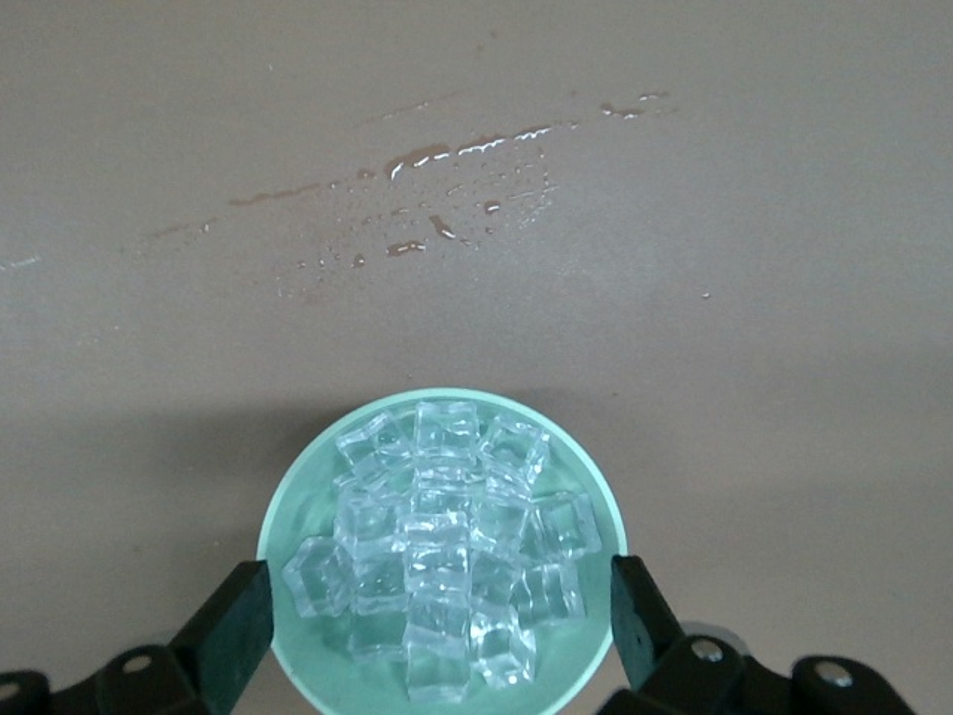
Prompt: Project the fingertip-to-ice at pixel <441, 551> vector onto the approach axis: how long is it? Tell me briefly.
Response: 5.4 cm in the pointing direction.

Prompt: Does the direction the gripper faces take it within 0.95 cm of the ice at pixel <441, 551>? (Y/N)
Response: N

